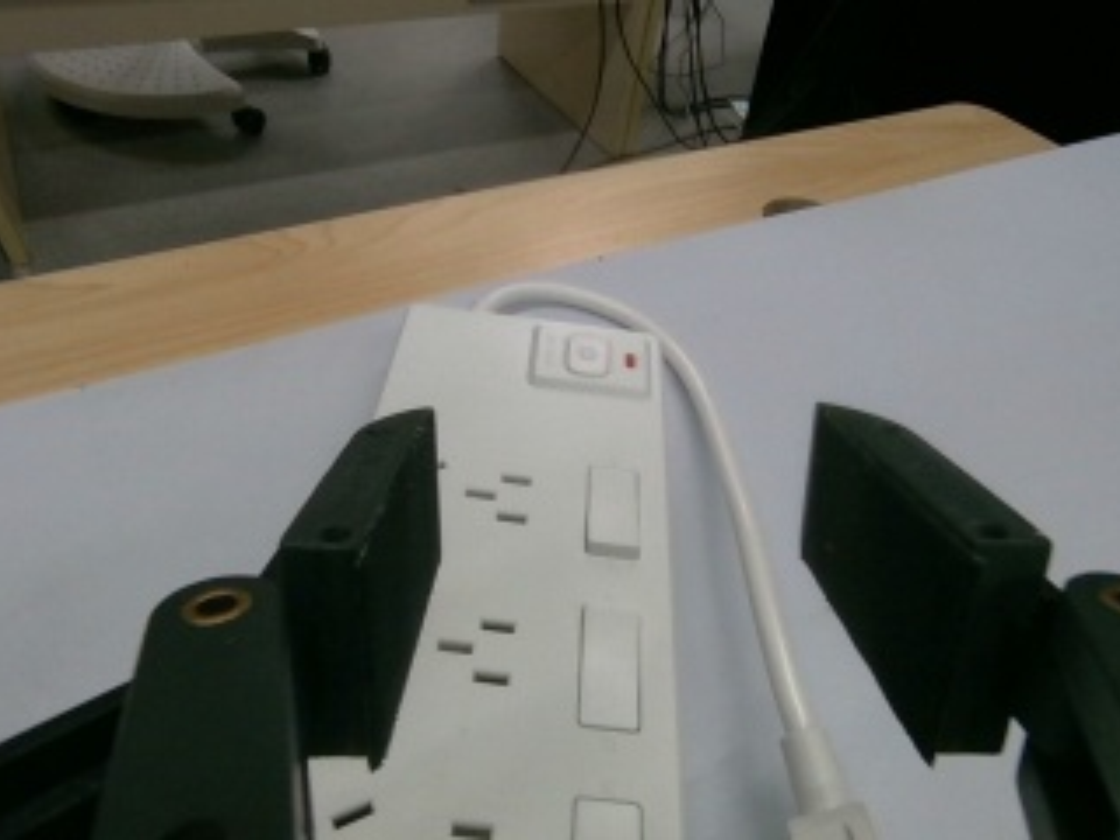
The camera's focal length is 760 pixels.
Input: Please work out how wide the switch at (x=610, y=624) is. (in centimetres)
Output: 1.3 centimetres
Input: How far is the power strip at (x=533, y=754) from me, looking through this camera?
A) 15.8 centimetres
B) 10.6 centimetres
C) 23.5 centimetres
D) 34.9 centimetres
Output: A
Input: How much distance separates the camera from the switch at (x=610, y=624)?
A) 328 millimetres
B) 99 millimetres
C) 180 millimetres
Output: C
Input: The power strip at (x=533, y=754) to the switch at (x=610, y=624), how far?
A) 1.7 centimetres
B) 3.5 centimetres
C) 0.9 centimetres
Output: B
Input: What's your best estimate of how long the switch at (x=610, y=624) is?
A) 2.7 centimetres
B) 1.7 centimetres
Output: A
